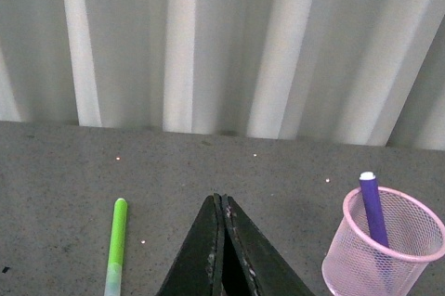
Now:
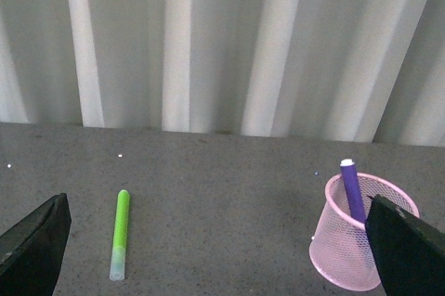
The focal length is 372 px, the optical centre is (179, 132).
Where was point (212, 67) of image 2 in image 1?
[217, 64]
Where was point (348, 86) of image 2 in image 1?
[363, 86]
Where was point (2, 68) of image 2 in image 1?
out of view
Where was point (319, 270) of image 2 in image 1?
[333, 292]
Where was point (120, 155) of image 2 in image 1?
[118, 158]
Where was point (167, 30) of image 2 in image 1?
[170, 24]
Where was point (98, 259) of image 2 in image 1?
[91, 277]
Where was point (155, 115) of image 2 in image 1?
[156, 114]
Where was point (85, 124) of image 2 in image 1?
[82, 124]
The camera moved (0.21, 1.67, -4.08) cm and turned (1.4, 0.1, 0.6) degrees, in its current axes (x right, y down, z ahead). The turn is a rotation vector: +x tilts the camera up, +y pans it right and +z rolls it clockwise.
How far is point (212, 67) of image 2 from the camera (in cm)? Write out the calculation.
In image 1: (217, 64)
Lens distortion: small
Without the rotation = (217, 64) rotated by (-1.4, -0.1, -0.6) degrees = (216, 73)
Parallax in y = 73 - 67 = 6 px, too small to triangulate
Depth: about 61.1 cm
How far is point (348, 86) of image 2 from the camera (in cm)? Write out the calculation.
In image 1: (363, 86)
Lens distortion: small
Without the rotation = (363, 86) rotated by (-1.4, -0.1, -0.6) degrees = (361, 93)
Parallax in x = 361 - 348 = 13 px
Pixels from centre = 361 - 179 = 182 px
Depth = (focal length * move right - pixels from centre * move ahead) / parallax = (372 * 0.21 - 182 * (-4.08)) / 13 = (78.12 - (-742.56)) / 13 = 820.68 / 13 = 63.1 cm
